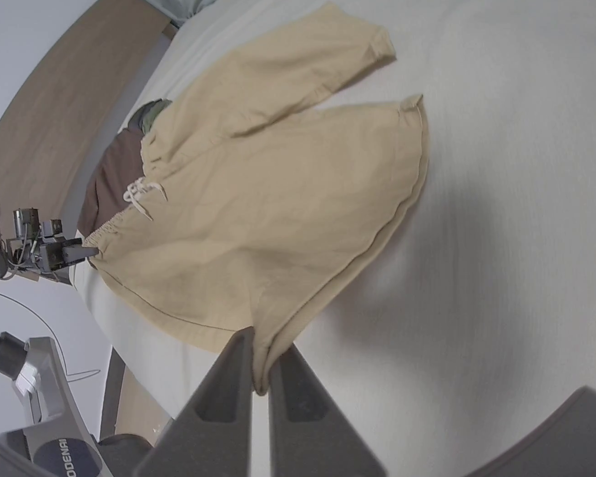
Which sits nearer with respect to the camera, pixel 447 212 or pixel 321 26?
pixel 447 212

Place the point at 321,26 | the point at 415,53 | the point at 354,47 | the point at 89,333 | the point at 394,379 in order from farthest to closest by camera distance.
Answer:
1. the point at 89,333
2. the point at 321,26
3. the point at 354,47
4. the point at 415,53
5. the point at 394,379

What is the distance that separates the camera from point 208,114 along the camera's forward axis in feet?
1.049

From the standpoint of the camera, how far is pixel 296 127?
237 mm

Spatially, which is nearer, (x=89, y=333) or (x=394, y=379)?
(x=394, y=379)

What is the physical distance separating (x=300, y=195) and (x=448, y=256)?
124 mm

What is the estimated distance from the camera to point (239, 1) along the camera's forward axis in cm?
54.8

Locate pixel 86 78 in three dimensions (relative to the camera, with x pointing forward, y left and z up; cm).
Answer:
(60.8, 89.3, 67.5)

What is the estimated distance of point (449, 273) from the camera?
14.6 centimetres

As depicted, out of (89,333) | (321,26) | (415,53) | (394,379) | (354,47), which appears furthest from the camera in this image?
(89,333)

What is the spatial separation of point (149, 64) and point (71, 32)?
43.8 cm

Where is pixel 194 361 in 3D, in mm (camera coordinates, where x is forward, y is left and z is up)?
(231, 109, -139)

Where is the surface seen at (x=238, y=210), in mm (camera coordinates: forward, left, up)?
(231, 60, 27)

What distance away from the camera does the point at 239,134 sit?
0.915 feet

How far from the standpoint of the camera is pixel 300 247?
182 mm

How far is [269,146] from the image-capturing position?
244 mm

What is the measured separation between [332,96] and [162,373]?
393 mm

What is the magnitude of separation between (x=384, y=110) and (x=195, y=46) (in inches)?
30.41

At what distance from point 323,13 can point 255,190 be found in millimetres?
322

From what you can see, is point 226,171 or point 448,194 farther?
point 226,171

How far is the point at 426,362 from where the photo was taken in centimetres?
13.9

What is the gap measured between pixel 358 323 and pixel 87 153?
1108mm

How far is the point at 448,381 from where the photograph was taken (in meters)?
0.128
